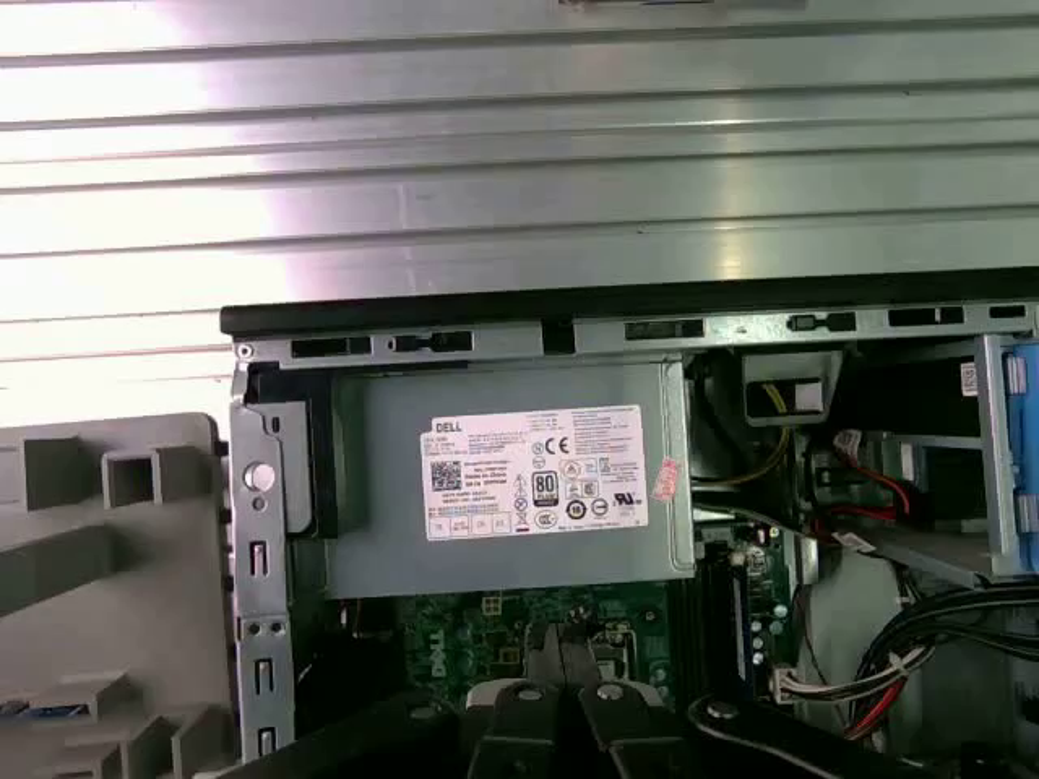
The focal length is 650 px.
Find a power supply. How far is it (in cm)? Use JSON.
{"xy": [504, 487], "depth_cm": 22.4}
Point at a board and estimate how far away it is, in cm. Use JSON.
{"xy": [473, 625], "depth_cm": 36.2}
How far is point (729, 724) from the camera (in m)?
0.101
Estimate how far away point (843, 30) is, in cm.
38.9
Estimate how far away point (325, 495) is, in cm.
21.2
